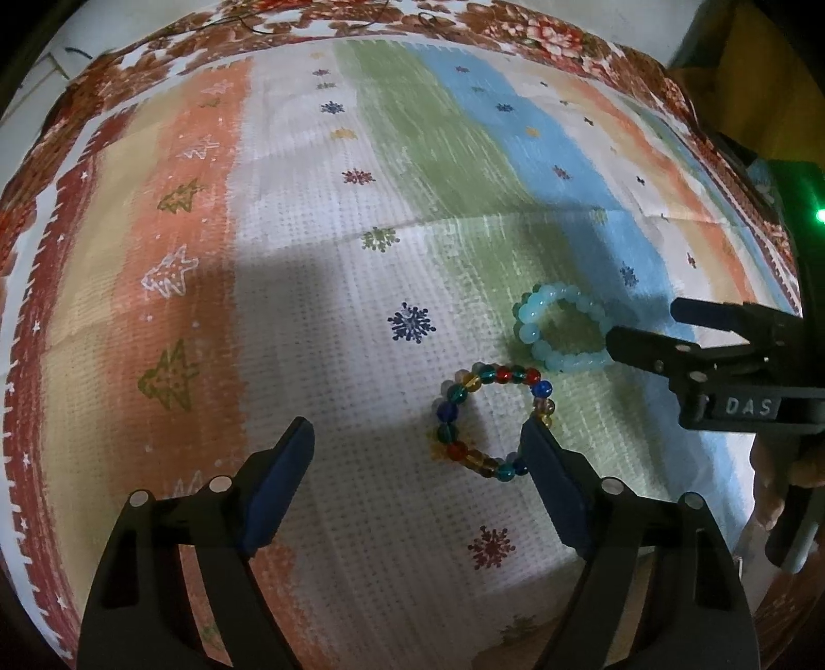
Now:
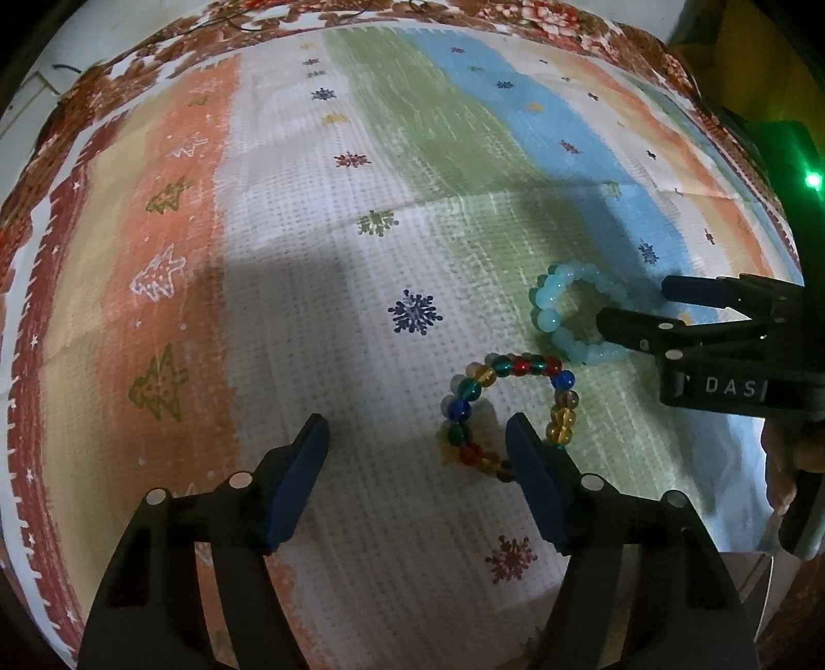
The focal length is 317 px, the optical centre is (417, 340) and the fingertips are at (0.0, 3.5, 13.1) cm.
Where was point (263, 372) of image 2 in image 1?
[272, 370]
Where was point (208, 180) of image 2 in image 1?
[221, 185]
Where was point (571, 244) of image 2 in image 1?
[556, 266]
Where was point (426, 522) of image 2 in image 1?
[415, 512]
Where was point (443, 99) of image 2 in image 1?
[446, 120]
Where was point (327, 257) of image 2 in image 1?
[333, 269]
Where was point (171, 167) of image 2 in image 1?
[183, 168]
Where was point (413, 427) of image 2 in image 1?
[407, 426]
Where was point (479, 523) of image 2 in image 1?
[463, 514]
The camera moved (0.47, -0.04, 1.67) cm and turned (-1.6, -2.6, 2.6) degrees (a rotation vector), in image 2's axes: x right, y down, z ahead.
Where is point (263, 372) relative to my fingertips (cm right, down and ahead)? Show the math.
Match in image 1: (272, 370)
Lens distortion: small
Without the rotation = (272, 370) rotated by (1.6, 2.6, -2.6) degrees = (291, 367)
Shift in x = 291 - 263 = 28 px
Pixels from centre = 291 - 417 = -126 px
Depth = (focal length * move right - pixels from centre * move ahead) / shift = (317 * 0.47 - (-126) * 1.67) / 28 = (148.99 - (-210.42)) / 28 = 359.41 / 28 = 12.8 cm
Right of the camera ~ -6.8 cm
Down from the camera ~ 1.4 cm
From the fingertips = (right, down, depth) - fingertips = (-6.8, 1.4, 12.8) - (0.0, 3.5, 13.1) = (-6.8, -2.1, -0.3) cm
Would the fingertips close on that exact spot? no
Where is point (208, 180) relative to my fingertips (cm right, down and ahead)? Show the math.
Match in image 1: (221, 185)
Lens distortion: too large to triangulate
Estimated depth ~ 16.0 cm
Right of the camera ~ -14.2 cm
Down from the camera ~ -10.9 cm
From the fingertips = (right, down, depth) - fingertips = (-14.2, -10.9, 16.0) - (0.0, 3.5, 13.1) = (-14.2, -14.4, 2.9) cm
Would the fingertips close on that exact spot? no
